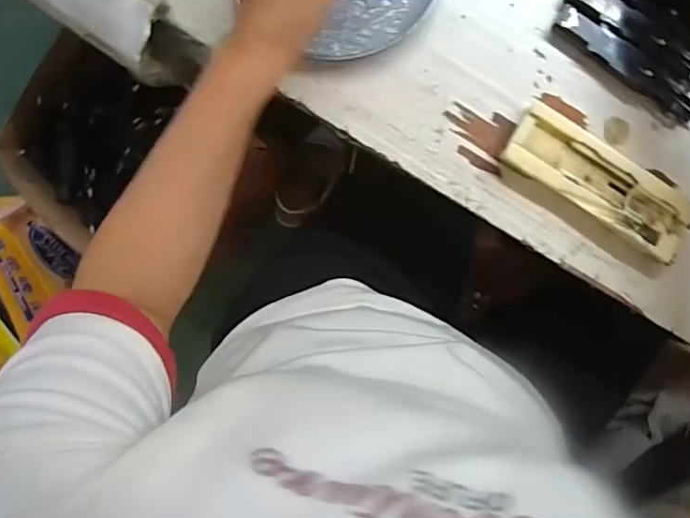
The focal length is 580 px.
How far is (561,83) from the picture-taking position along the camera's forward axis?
360mm

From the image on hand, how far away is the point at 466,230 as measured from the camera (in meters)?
0.53

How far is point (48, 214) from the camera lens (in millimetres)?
725

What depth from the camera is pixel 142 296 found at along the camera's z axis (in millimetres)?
327

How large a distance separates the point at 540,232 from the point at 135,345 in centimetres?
26.3

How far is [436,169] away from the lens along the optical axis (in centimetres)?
37.5

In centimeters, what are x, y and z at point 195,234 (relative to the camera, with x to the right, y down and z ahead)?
(-8.9, -1.2, 33.8)

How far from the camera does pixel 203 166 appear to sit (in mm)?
315

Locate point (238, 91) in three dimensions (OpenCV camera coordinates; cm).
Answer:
(-5.8, -8.9, 30.0)

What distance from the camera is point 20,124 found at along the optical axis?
0.70m

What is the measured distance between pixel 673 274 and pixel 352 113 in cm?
25.6

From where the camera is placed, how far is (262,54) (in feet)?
0.97

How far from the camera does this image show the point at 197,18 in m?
0.38

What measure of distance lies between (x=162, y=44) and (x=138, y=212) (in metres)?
0.15

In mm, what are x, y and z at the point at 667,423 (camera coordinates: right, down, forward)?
(467, 272, 746)
